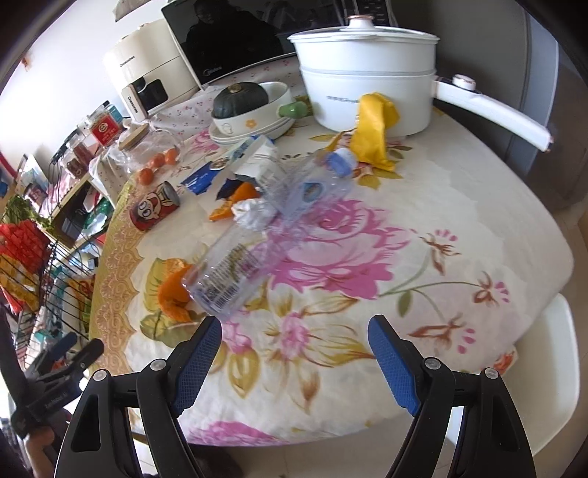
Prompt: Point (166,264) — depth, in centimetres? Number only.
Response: 28.2

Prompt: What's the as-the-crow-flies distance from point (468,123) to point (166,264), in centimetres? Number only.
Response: 70.0

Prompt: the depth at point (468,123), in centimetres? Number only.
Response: 36.0

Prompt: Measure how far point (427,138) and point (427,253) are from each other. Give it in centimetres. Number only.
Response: 22.5

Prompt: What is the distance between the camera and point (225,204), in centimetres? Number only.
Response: 29.1

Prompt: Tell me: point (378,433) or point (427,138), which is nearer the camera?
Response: point (378,433)

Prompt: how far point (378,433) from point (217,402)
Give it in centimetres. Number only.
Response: 15.2

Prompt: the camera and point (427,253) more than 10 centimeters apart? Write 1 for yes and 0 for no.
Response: 1

